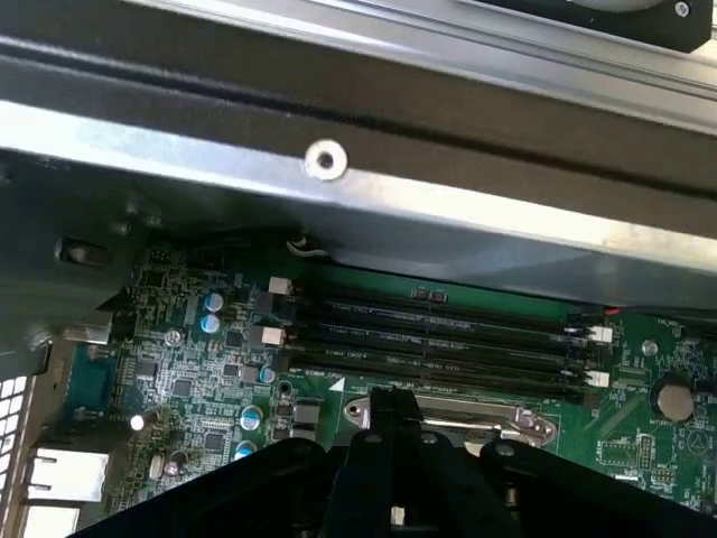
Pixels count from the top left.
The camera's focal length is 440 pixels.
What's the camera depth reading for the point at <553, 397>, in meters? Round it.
0.21 m
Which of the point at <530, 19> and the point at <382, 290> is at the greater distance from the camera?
the point at <530, 19>
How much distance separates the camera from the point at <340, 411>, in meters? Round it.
0.20 m
